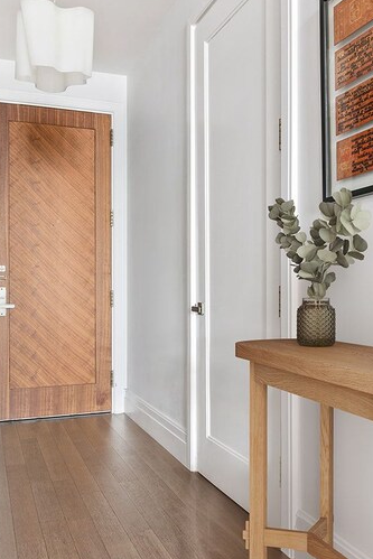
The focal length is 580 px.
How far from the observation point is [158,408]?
364cm

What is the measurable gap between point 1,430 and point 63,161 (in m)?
1.94

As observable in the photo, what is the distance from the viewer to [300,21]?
207cm

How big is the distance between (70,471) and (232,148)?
1841 millimetres

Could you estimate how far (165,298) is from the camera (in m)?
3.54

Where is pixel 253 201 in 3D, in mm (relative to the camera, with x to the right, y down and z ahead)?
(282, -329, 2429)

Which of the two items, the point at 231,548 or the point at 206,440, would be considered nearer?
the point at 231,548

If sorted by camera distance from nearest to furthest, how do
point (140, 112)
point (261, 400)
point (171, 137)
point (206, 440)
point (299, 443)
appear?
point (261, 400) < point (299, 443) < point (206, 440) < point (171, 137) < point (140, 112)

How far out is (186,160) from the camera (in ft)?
10.4

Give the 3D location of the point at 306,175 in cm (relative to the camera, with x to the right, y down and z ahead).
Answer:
(42, -37, 204)

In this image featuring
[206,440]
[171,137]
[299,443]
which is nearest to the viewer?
[299,443]

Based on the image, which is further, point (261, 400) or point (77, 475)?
point (77, 475)

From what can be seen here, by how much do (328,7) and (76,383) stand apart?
3.16 m

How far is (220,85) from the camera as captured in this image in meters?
2.74

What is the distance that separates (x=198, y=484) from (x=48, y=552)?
0.91 m

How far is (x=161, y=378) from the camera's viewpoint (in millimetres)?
3598

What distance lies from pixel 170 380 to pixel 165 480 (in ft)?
2.24

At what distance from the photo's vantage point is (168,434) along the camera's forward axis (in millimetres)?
3389

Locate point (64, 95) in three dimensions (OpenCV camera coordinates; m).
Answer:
(-0.90, -1.35, 4.23)

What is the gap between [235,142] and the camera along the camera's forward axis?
2.58m

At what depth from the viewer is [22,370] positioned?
4.12 meters

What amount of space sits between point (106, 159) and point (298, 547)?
130 inches

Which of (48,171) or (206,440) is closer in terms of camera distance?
(206,440)
